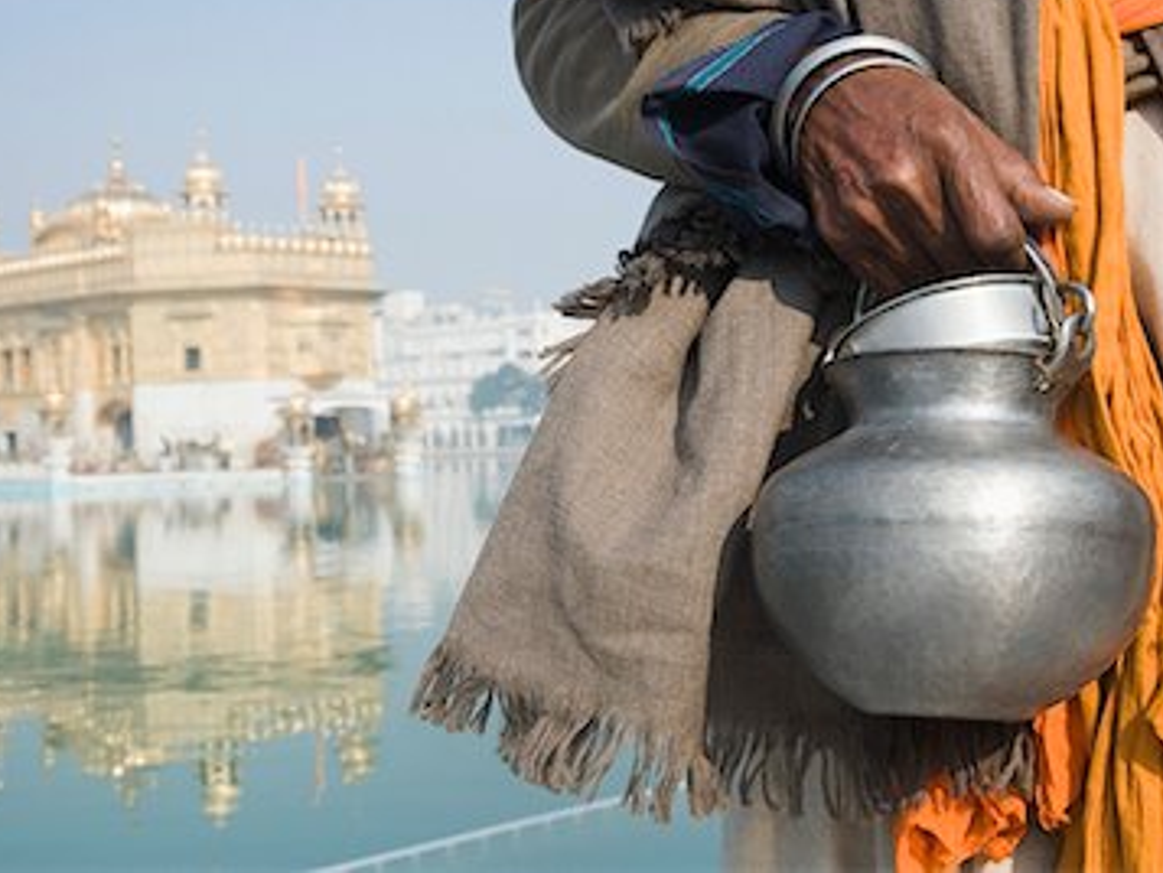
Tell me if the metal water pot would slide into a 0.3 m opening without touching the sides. Yep
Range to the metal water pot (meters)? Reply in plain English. The depth of the metal water pot is 1.28 m.
